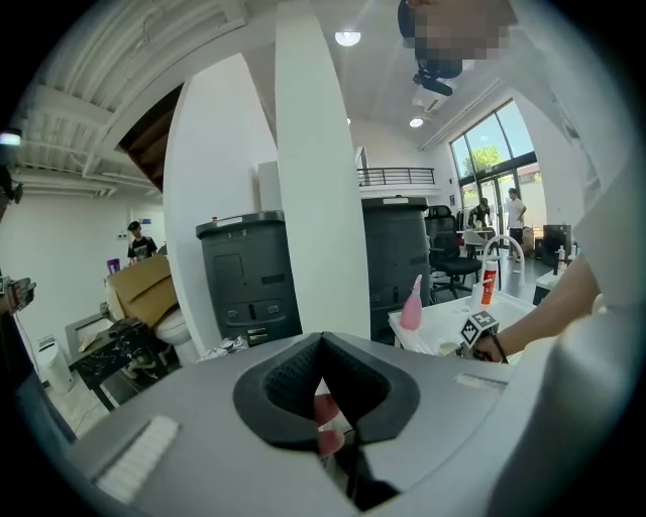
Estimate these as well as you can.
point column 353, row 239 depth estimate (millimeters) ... 396
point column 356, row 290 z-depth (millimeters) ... 416
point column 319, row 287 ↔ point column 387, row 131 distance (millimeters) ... 7217
